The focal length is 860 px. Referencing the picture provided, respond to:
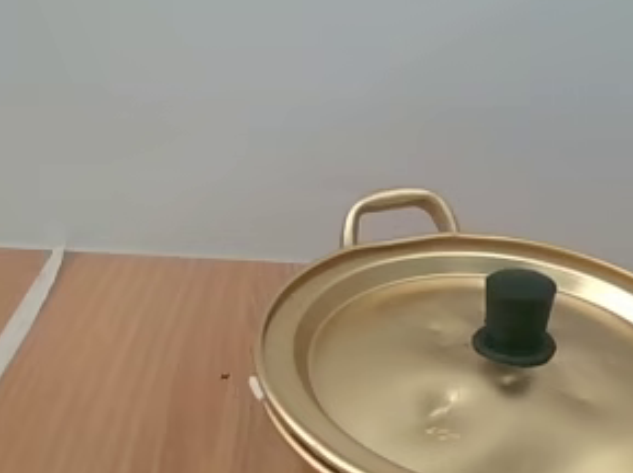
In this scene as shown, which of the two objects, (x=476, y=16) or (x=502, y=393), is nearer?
(x=502, y=393)

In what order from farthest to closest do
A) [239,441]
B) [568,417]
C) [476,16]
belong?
[476,16] → [239,441] → [568,417]

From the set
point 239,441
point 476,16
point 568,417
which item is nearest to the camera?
point 568,417

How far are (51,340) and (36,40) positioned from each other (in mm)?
154

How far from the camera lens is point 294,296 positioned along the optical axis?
0.32 m

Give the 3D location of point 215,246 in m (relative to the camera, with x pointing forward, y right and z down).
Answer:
(0.506, -0.058, 0.006)

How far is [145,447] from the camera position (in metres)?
0.35

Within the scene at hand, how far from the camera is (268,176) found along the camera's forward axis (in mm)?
486

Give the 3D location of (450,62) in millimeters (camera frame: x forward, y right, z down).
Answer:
(452, 70, -90)

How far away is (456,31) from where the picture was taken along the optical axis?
1.458 feet

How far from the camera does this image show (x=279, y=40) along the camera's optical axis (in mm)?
453

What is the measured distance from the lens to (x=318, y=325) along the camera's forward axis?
12.21 inches

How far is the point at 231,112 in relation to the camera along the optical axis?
471 millimetres

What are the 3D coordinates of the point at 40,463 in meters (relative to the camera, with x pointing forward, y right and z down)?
(0.345, -0.110, 0.091)

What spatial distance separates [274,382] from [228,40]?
236 mm

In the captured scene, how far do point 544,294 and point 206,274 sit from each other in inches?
10.21

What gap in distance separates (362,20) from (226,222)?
0.14 metres

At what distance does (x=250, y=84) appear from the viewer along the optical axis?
464mm

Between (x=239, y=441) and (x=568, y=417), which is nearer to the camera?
(x=568, y=417)

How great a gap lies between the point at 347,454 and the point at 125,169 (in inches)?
11.39

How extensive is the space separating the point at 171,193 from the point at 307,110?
9.1cm

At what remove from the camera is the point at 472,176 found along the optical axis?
18.85 inches

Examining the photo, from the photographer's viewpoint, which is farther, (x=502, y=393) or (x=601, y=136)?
(x=601, y=136)
